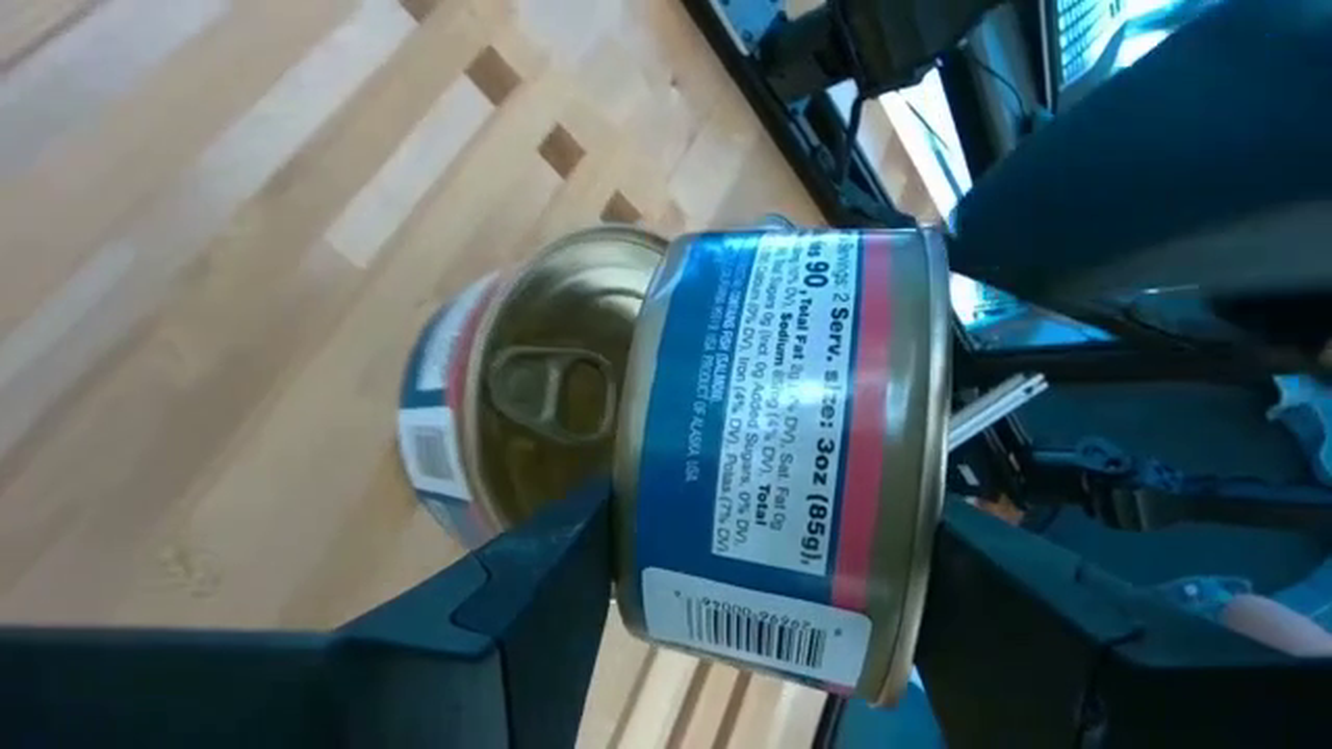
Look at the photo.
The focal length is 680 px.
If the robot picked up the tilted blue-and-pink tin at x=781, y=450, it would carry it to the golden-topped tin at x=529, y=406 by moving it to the left in the frame.
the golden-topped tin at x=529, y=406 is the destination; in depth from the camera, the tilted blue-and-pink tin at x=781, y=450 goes farther
